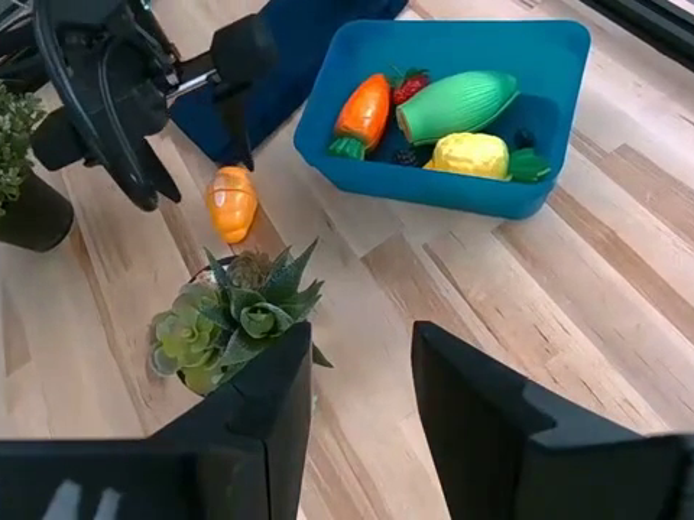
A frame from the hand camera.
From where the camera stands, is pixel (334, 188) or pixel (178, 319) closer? pixel (178, 319)
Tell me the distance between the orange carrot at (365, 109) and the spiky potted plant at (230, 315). 202 mm
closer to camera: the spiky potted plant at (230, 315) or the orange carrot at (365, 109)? the spiky potted plant
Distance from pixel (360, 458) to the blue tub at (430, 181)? 197 mm
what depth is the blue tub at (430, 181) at 326 mm
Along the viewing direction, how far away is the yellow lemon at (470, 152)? 327 mm
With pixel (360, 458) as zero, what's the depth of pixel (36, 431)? 84 mm
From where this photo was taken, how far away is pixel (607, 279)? 319 mm
